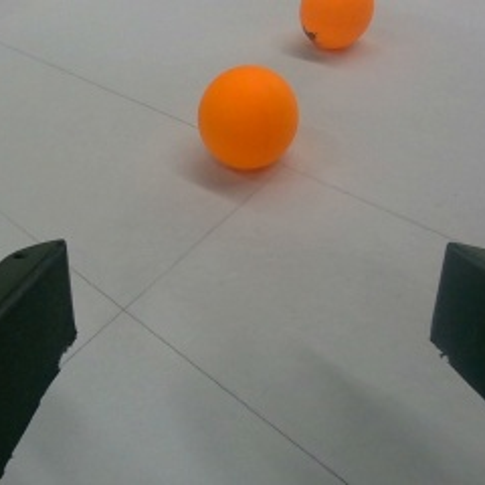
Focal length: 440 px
Planning a pinch grasp on the orange plastic ball at <249, 106>: how wide is it? -> around 3.8 cm
What distance separates the orange plastic ball at <249, 106> from the camera? -> around 15.9 cm
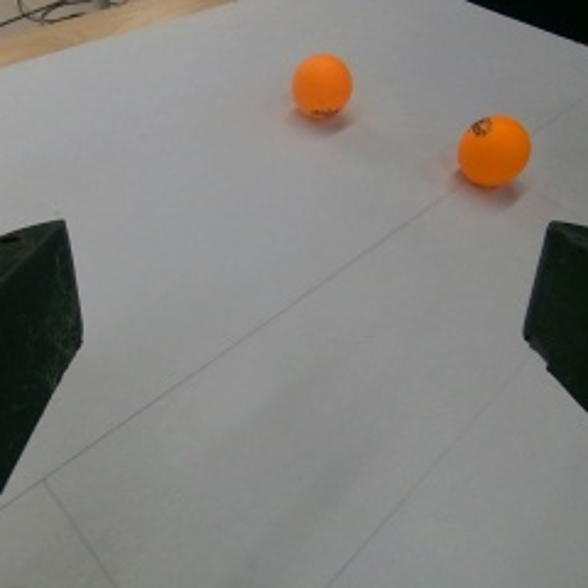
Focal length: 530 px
Planning a pinch grasp on the orange ball at <496, 150>: how wide is it? -> around 3.8 cm
What distance separates the orange ball at <496, 150> from the camera? -> around 29.8 cm
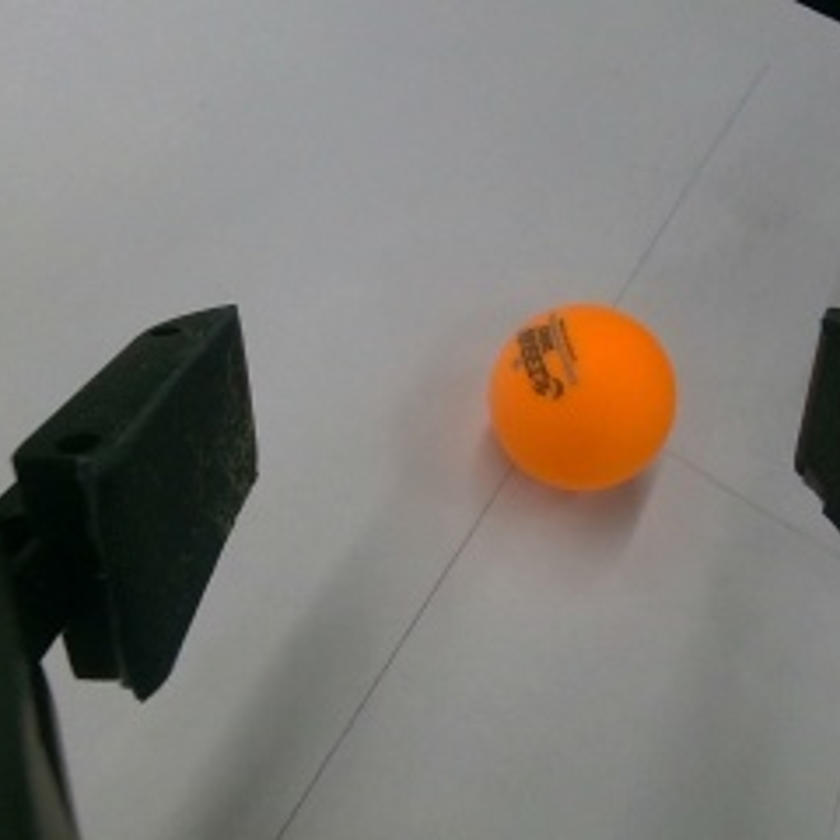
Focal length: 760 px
Planning a pinch grasp on the small orange ball: how wide is it? -> around 3.7 cm
What distance separates the small orange ball from the camera? -> around 14.8 cm
